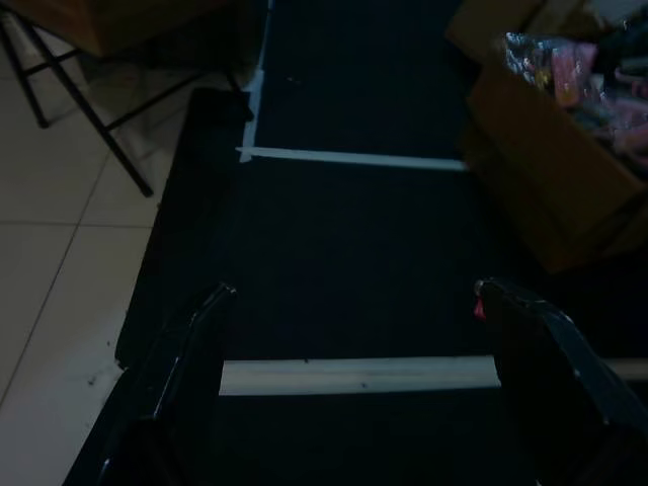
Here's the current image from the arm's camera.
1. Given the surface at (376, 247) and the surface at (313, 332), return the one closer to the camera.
surface at (313, 332)
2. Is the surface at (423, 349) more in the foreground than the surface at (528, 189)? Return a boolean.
true
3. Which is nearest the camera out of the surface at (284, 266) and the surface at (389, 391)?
surface at (389, 391)
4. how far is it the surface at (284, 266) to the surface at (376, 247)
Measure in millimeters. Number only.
233
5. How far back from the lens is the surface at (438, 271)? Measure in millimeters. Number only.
1008
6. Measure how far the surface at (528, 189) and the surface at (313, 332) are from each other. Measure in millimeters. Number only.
637
